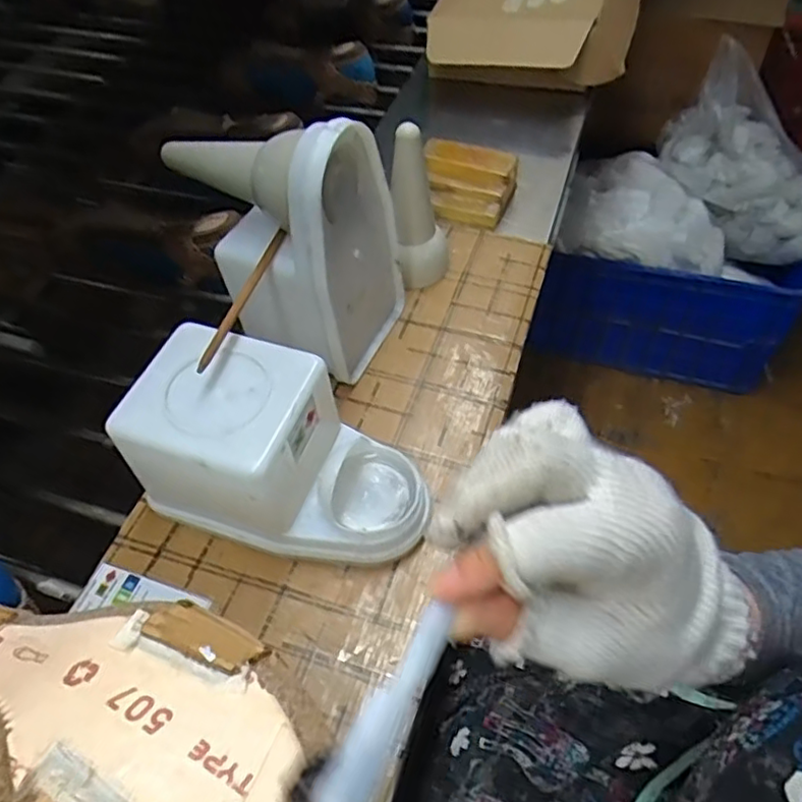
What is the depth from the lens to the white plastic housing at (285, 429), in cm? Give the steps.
Edges: (111, 410), (429, 515)
Actual size across the view ≈ 22.0 cm
Apparent size = √((429 − 111)² + (515 − 410)²) = 335 px
Focal length ≈ 650 px
Depth = focal length × actual size ÷ apparent size = 650 × 22.0 ÷ 335 = 42.7 cm
